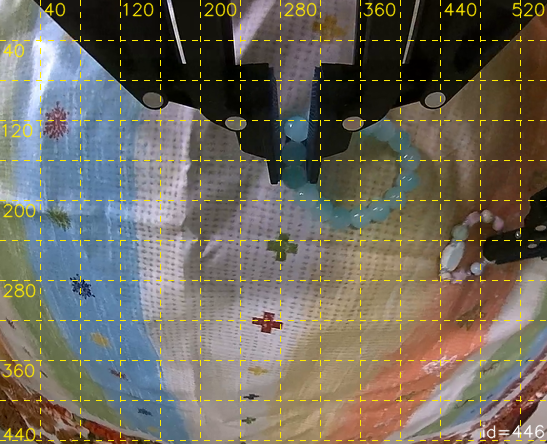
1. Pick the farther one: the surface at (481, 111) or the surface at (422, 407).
the surface at (422, 407)
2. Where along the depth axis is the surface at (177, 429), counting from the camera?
27.0 centimetres
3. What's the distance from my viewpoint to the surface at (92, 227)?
13.5 centimetres
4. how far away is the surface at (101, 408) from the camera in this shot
26.6 centimetres
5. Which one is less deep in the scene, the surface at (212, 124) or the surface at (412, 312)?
the surface at (212, 124)
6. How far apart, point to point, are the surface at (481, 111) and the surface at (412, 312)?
14.8 centimetres
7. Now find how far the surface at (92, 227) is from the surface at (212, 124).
9.7 centimetres
